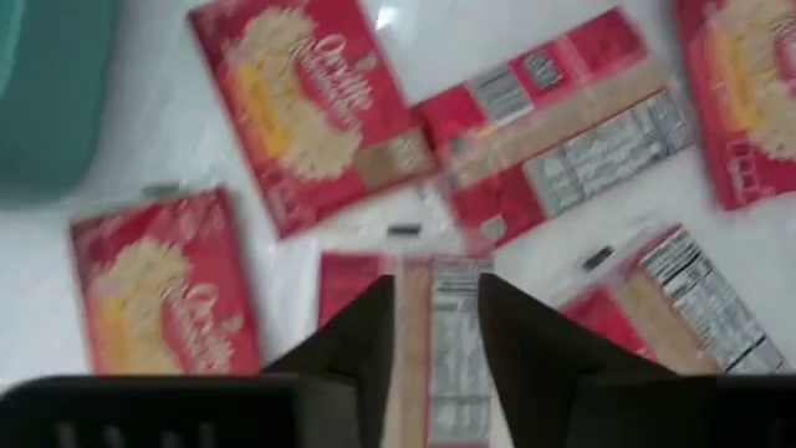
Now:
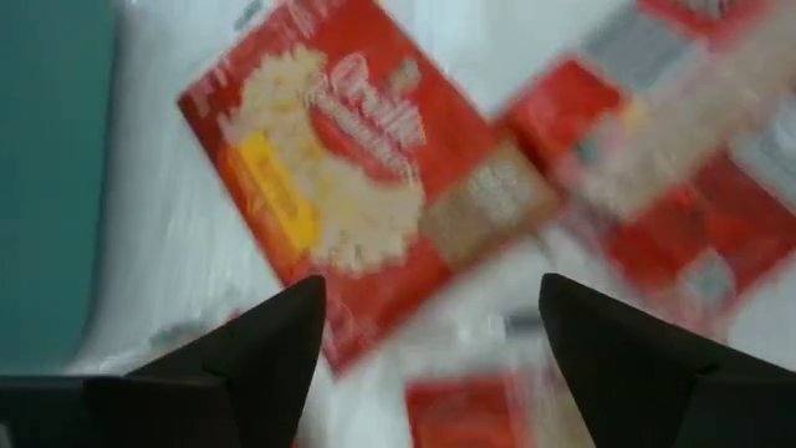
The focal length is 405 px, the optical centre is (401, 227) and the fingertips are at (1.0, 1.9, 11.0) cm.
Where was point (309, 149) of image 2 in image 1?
[290, 89]
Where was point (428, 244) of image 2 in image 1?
[355, 173]
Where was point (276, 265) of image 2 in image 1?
[252, 161]
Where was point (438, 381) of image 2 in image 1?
[342, 254]
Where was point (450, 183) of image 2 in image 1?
[378, 141]
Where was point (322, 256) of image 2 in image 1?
[287, 163]
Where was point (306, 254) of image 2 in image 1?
[275, 159]
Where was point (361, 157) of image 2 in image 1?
[326, 106]
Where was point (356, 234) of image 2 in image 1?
[312, 155]
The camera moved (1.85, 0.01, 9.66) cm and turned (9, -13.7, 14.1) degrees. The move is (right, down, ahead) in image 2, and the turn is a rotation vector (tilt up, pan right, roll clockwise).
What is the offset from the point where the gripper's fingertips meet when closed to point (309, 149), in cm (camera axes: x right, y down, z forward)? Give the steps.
Match in image 1: (290, 89)
Lens distortion: small
With the camera's turn undone = (290, 89) rotated by (-9, 13.7, -14.1) degrees = (371, 178)
Shift in x = 371 - 309 = 62 px
Pixels from centre = 371 - 401 = -30 px
Depth = (focal length * move right - pixels from centre * move ahead) / shift = (405 * 1.85 - (-30) * 9.66) / 62 = (749.25 - (-289.8)) / 62 = 1039.05 / 62 = 16.8 cm
Right of the camera = (x - centre x) * depth / focal length = (309 - 401) * 16.8 / 405 = -3.8 cm
Down from the camera = (y - centre y) * depth / focal length = (149 - 227) * 16.8 / 405 = -3.2 cm
From the fingertips = (right, down, depth) - fingertips = (-3.8, -3.2, 16.8) - (1.0, 1.9, 11.0) = (-4.8, -5.1, 5.8) cm
Would the fingertips close on that exact spot? no
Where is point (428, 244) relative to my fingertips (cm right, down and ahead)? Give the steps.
Match in image 1: (355, 173)
Lens distortion: small
With the camera's turn undone = (355, 173) rotated by (-9, 13.7, -14.1) degrees = (448, 237)
Shift in x = 448 - 428 = 20 px
Pixels from centre = 448 - 401 = 47 px
Depth = (focal length * move right - pixels from centre * move ahead) / shift = (405 * 1.85 - 47 * 9.66) / 20 = (749.25 - 454.02) / 20 = 295.23 / 20 = 14.8 cm
Right of the camera = (x - centre x) * depth / focal length = (428 - 401) * 14.8 / 405 = 1.0 cm
Down from the camera = (y - centre y) * depth / focal length = (244 - 227) * 14.8 / 405 = 0.6 cm
From the fingertips = (right, down, depth) - fingertips = (1.0, 0.6, 14.8) - (1.0, 1.9, 11.0) = (0.0, -1.3, 3.8) cm
Would the fingertips close on that exact spot? no
